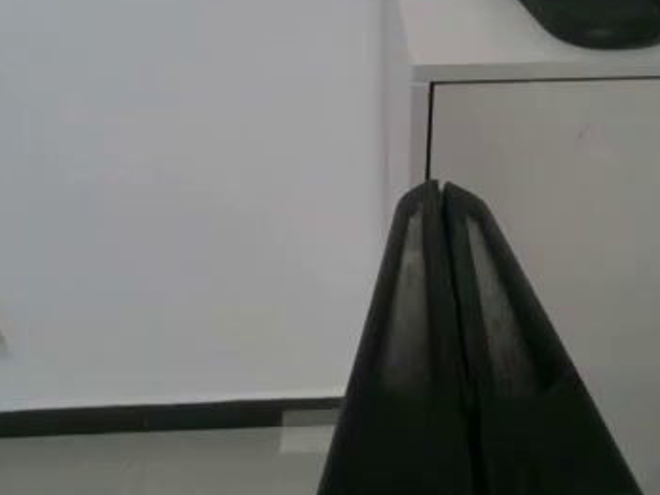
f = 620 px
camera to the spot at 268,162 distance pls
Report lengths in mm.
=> 710 millimeters
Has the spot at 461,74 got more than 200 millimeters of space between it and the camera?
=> yes
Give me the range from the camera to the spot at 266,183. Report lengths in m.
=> 0.730 meters
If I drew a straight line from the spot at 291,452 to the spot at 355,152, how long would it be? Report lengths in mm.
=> 545 millimeters
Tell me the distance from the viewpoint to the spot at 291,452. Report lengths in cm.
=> 101.1 centimeters
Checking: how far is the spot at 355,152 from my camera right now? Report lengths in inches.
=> 27.5 inches
